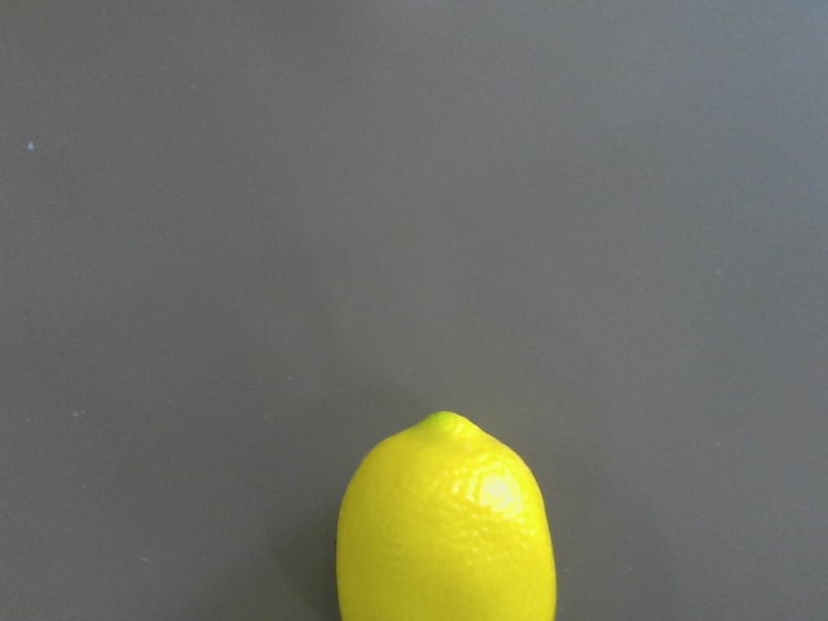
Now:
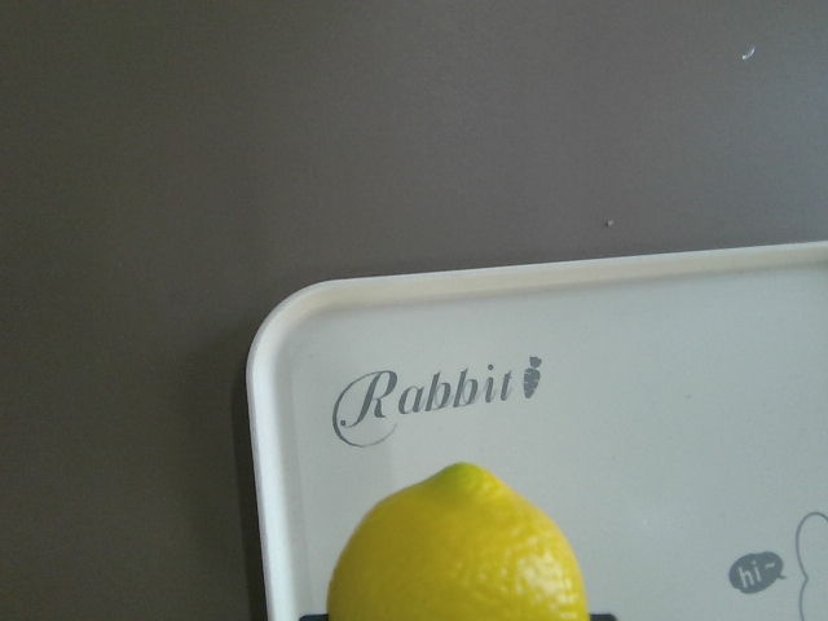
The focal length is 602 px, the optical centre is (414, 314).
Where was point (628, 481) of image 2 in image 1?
out of view
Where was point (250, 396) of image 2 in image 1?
out of view
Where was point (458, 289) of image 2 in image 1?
out of view
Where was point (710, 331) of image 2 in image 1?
out of view
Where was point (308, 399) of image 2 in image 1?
out of view
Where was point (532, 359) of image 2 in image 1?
out of view
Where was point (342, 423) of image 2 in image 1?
out of view
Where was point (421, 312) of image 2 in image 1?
out of view
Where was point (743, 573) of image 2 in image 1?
out of view
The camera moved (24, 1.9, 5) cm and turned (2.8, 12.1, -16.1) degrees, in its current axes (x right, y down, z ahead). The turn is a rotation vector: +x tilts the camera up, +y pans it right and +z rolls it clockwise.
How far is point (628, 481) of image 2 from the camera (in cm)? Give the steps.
Match in image 1: out of view, so can't triangulate
Depth by eye: about 25.4 cm
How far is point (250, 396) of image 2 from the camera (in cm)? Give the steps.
Match in image 1: out of view, so can't triangulate
Depth by eye: about 21.6 cm
